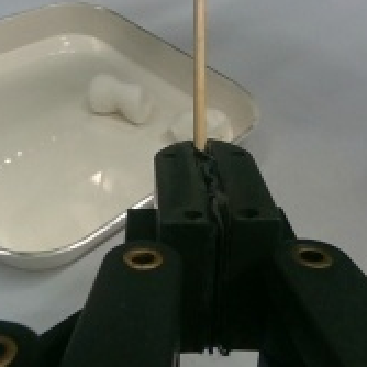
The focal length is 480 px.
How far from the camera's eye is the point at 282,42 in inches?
12.74

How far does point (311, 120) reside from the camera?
0.872 feet

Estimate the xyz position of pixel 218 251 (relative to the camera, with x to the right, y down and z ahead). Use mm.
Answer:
(6, 11, 81)

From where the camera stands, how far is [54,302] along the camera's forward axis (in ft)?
0.542

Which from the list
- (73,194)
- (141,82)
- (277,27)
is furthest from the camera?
(277,27)

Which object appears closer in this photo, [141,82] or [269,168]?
[269,168]

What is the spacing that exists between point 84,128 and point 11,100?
0.042 metres

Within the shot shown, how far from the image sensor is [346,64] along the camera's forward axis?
31.6 centimetres

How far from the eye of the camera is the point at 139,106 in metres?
0.238

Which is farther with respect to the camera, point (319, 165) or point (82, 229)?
point (319, 165)

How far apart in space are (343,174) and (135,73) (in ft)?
0.407

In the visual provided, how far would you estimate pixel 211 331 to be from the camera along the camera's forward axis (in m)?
0.083

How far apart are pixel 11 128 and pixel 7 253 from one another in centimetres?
8.7

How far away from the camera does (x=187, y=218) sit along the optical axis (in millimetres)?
80

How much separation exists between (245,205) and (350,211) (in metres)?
0.154

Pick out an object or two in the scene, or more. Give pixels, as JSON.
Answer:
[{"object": "wooden skewer", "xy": [198, 25]}]

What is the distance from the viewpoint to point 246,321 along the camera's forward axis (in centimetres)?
8.2

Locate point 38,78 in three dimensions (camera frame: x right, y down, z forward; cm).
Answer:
(-7.9, -5.7, 25.1)
